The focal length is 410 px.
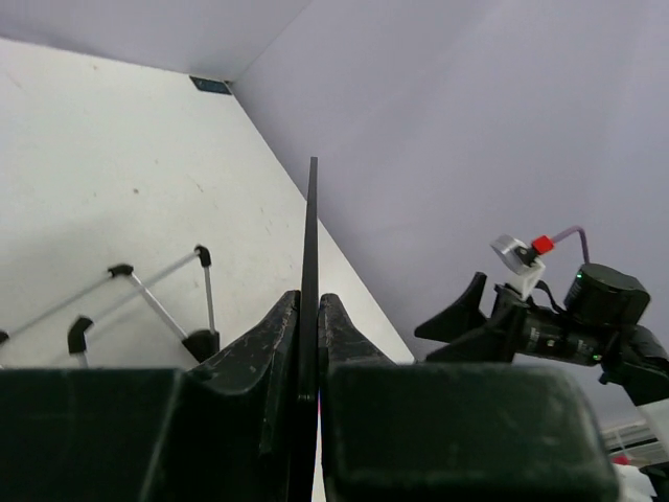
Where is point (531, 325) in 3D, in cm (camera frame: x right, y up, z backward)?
(23.1, -8.0, -46.0)

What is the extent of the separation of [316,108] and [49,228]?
0.585 metres

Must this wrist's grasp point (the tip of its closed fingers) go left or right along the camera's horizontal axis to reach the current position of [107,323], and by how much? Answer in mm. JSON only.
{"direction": "left", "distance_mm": 204}

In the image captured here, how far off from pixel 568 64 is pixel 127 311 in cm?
75.4

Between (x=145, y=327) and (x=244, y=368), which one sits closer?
(x=244, y=368)

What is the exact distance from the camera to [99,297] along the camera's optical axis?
1.306 feet

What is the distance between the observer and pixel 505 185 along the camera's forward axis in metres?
0.754

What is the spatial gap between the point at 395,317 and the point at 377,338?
12.9cm

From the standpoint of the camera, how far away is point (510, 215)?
764 millimetres

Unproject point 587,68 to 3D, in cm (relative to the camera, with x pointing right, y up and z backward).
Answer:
(42.7, 30.5, -66.3)

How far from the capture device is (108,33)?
57.0cm

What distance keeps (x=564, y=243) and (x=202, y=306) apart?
63.6cm

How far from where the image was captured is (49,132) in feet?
1.491

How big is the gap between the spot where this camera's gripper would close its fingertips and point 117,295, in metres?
0.336

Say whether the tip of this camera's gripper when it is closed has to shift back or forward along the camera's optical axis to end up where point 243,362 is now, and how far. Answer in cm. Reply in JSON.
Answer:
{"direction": "back", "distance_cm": 6.6}

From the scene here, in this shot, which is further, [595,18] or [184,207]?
[595,18]

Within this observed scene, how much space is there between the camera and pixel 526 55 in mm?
691

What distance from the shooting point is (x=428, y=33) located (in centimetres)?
73.8

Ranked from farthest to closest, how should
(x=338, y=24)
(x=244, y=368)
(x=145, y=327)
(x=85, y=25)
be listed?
(x=338, y=24) → (x=85, y=25) → (x=145, y=327) → (x=244, y=368)

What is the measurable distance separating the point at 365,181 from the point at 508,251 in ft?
1.389

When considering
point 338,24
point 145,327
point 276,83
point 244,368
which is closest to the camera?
point 244,368

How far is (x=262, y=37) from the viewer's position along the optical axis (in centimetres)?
81.0

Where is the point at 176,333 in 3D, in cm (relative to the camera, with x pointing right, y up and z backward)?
(-16.3, -8.5, -44.4)

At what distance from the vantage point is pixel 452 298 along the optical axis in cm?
84.3

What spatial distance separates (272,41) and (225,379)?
2.953 feet

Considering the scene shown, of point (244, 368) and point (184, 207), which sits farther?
point (184, 207)

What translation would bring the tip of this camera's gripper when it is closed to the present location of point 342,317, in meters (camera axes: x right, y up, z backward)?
(0.010, -0.001, 0.034)
